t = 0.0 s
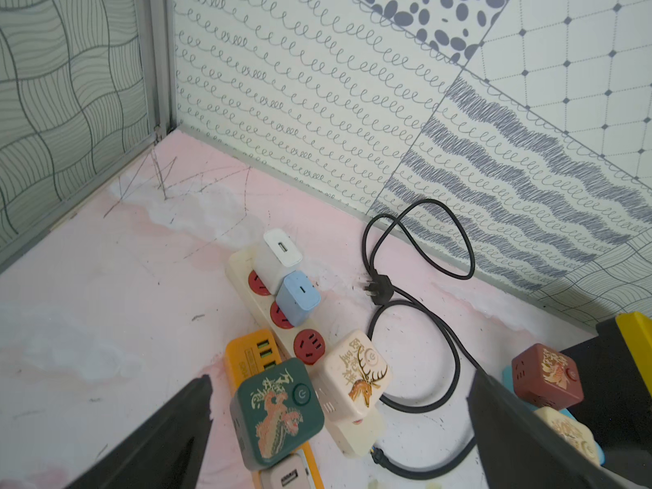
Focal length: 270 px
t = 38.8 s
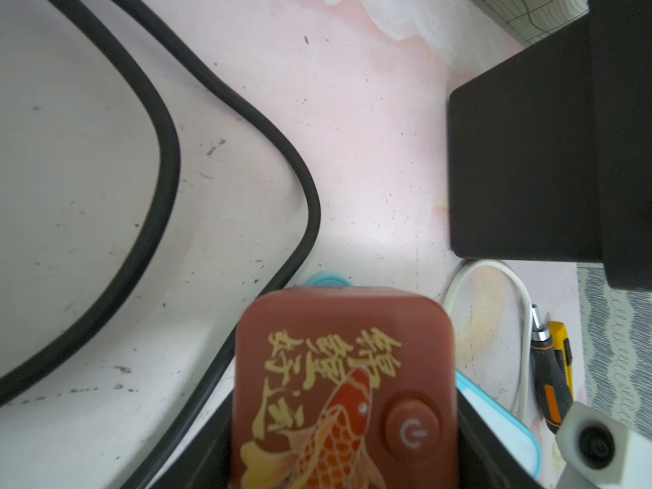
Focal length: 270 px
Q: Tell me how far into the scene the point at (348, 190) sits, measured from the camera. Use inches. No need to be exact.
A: 7 in
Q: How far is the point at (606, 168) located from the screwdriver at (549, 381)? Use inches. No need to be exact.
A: 10 in
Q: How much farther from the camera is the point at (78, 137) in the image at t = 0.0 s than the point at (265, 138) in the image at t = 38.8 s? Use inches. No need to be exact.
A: 9 in
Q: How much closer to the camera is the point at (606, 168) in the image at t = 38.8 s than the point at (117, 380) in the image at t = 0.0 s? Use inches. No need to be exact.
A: 5 in
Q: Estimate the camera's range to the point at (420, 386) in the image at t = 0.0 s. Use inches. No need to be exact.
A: 14 in
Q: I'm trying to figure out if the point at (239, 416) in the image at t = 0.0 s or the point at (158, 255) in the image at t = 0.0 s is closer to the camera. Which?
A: the point at (239, 416) in the image at t = 0.0 s
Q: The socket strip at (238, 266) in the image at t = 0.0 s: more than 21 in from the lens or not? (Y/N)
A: N
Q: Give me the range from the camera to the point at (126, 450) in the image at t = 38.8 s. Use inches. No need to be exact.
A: 4 in
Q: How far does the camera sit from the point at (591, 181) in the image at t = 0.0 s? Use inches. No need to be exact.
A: 15 in
